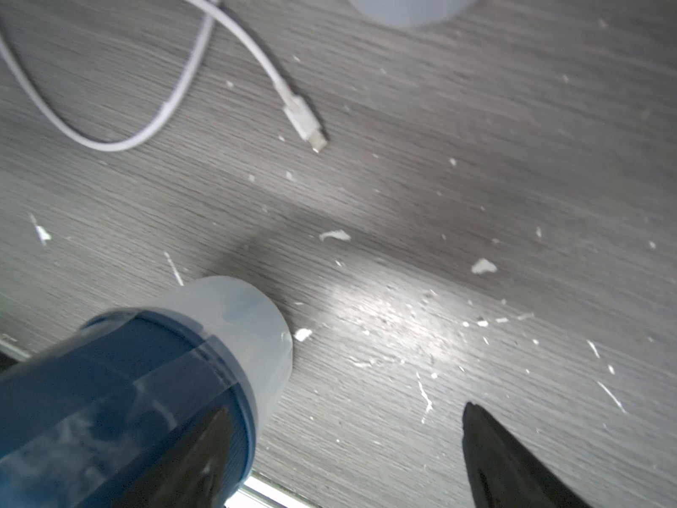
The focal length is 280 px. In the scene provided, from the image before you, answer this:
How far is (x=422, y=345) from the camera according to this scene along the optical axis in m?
0.153

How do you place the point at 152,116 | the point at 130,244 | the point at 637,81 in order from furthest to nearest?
1. the point at 130,244
2. the point at 152,116
3. the point at 637,81

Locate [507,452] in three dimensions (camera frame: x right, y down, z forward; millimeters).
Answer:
(43, 47, 69)

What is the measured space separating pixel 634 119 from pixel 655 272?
0.061m

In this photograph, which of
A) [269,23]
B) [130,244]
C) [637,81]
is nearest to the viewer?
[637,81]

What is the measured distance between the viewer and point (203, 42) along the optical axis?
14.4 cm

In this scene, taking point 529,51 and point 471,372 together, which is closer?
point 529,51

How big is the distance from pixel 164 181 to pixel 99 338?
9.3 cm

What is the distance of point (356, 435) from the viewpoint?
0.178m

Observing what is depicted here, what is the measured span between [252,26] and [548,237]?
16.5 centimetres

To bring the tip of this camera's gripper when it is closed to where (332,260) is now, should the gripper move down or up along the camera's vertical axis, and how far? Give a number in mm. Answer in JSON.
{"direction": "up", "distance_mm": 48}

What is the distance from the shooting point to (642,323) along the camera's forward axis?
0.123m

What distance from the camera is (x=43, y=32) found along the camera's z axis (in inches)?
6.58

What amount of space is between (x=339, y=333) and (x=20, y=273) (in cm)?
24.3

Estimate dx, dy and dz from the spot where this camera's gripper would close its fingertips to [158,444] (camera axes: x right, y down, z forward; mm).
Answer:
(-60, 3, -5)

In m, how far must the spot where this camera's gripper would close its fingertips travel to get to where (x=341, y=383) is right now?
0.080

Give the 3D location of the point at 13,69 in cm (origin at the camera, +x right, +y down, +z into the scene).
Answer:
(-19.0, -10.1, 17.5)

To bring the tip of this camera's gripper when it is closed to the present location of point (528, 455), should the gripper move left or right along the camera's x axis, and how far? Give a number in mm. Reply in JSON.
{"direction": "right", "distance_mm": 43}

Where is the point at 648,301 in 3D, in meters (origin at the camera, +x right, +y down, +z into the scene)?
(0.138, 0.020, 0.120)

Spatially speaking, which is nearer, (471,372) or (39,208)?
(471,372)

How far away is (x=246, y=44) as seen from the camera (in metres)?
0.135

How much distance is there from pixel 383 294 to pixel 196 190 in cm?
11.9

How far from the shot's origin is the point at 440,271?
0.464 ft

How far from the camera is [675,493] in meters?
0.136

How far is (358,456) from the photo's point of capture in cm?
18.2

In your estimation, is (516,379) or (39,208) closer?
(516,379)

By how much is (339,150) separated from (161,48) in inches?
4.17
